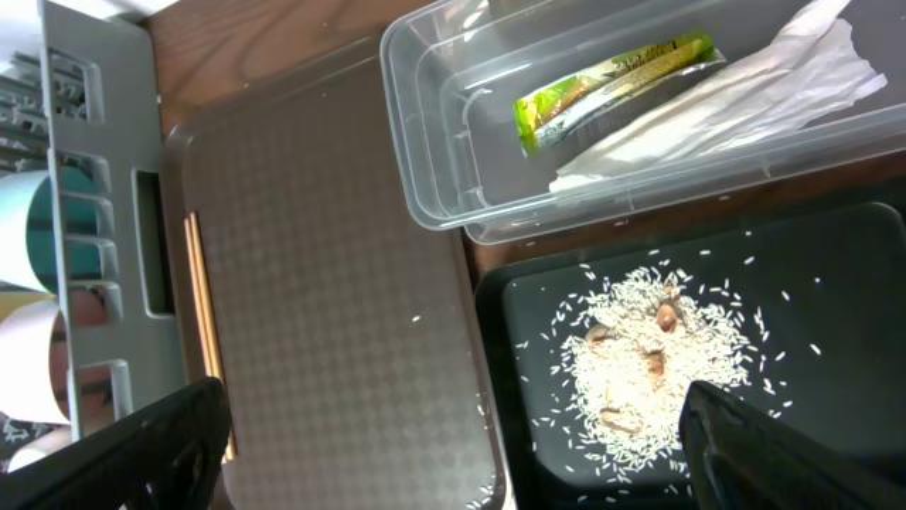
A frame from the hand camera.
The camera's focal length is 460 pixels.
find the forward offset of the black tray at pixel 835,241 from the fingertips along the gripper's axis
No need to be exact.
approx. 185 millimeters

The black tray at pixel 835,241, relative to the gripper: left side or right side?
right

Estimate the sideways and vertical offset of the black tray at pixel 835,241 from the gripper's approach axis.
right by 234 millimeters, then down by 37 millimeters

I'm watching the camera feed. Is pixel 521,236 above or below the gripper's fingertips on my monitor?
above

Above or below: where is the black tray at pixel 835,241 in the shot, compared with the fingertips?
above

